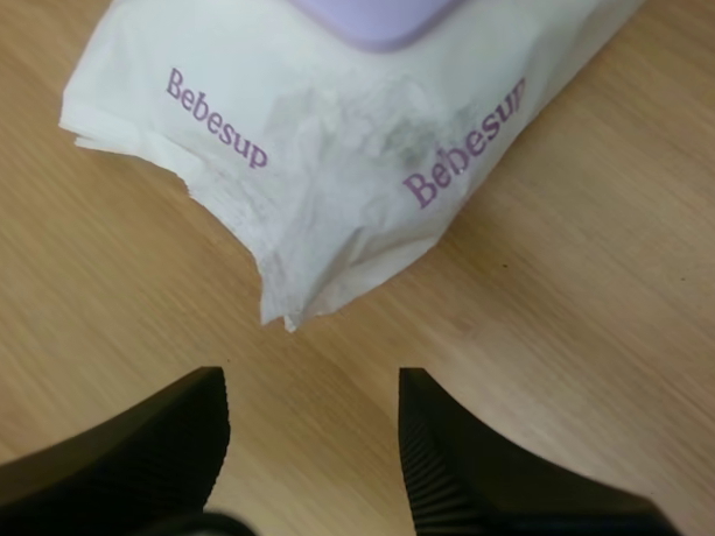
Of point (369, 220) and point (168, 325), nearest the camera position is point (369, 220).
Of point (512, 27) and point (674, 56), the camera is farther from point (674, 56).
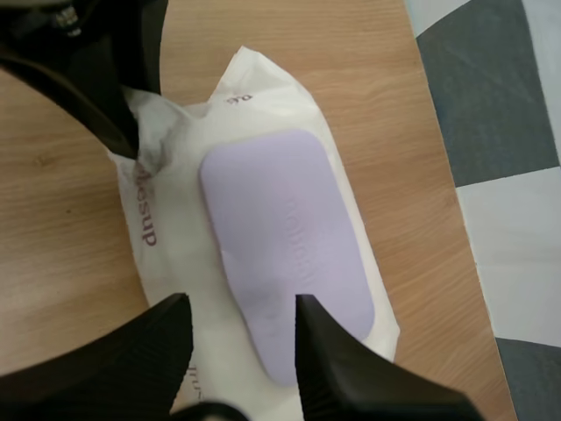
Of the pack near (167, 228) and point (114, 320), nearest the camera position is the pack near (167, 228).
Of point (82, 167) and point (481, 134), the camera is farther from point (481, 134).
